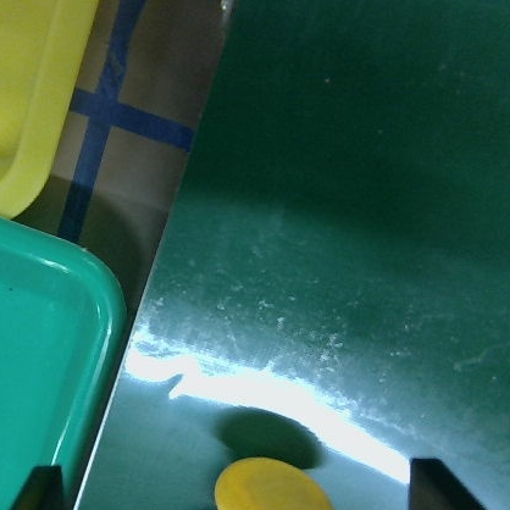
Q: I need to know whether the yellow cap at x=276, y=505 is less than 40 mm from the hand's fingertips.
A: Yes.
